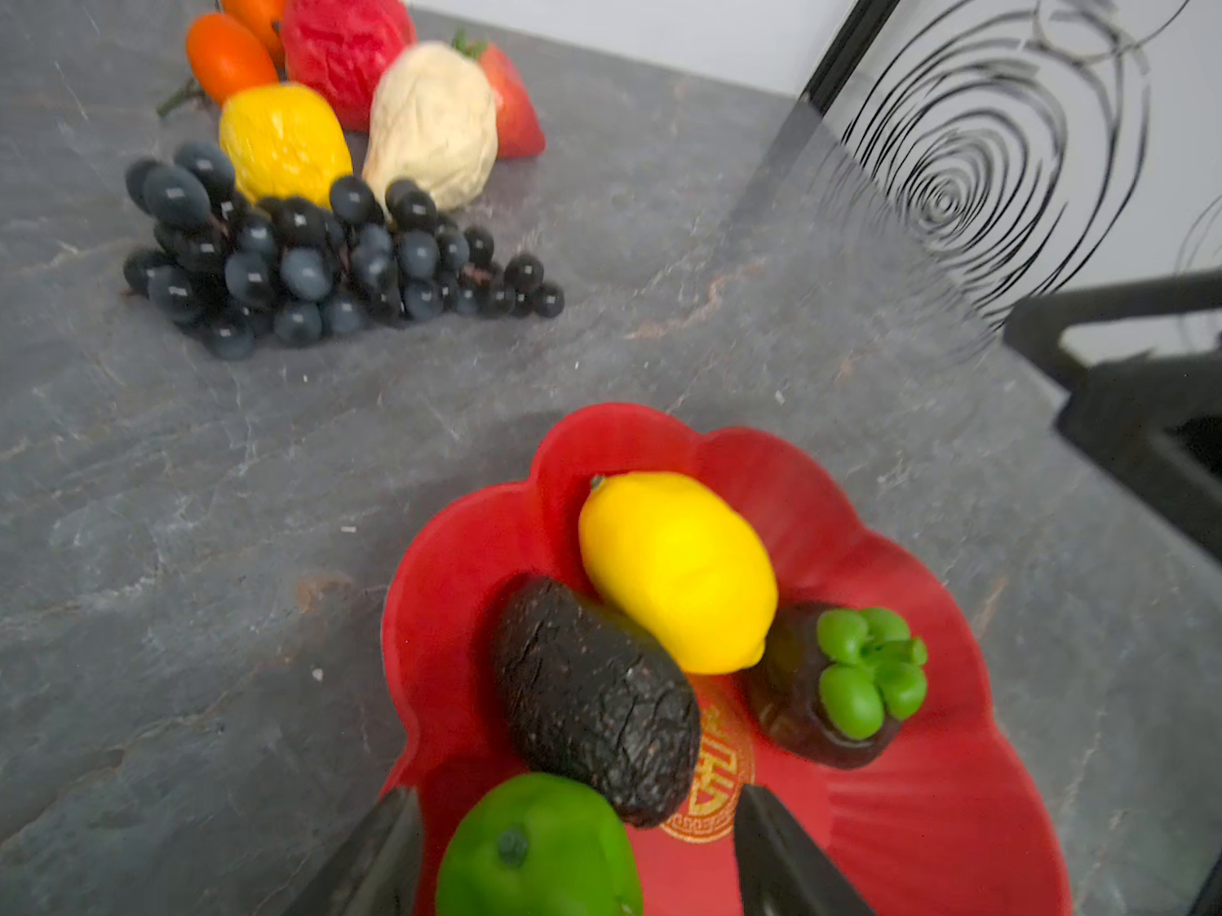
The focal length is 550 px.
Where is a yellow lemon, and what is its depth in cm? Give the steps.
Pixel: (675, 555)
Edges: (596, 487), (764, 640)
Span in the image = sqrt((764 - 596)^2 + (640 - 487)^2) = 227 px
Real span: about 8.2 cm
Distance = focal length * real span / span in the image = 550 * 8.2 / 227 = 19.9 cm
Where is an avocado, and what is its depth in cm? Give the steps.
Pixel: (594, 688)
Edges: (493, 643), (695, 761)
Span in the image = sqrt((695 - 493)^2 + (761 - 643)^2) = 234 px
Real span: about 7.3 cm
Distance = focal length * real span / span in the image = 550 * 7.3 / 234 = 17.2 cm
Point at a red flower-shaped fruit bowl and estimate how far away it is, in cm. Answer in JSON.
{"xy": [931, 824], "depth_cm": 21.8}
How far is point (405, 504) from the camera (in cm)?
23.2
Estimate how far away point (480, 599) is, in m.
0.199
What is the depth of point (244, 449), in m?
0.218
